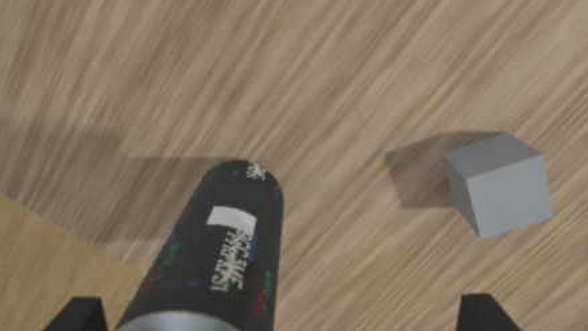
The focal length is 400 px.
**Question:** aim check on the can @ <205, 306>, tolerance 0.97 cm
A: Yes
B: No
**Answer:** B

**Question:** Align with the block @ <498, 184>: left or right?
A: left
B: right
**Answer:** B

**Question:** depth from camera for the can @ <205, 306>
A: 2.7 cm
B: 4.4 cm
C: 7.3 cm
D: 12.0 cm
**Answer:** D

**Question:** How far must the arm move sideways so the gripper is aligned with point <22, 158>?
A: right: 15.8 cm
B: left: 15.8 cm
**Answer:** B

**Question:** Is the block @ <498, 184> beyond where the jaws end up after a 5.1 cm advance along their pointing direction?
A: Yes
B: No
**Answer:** A

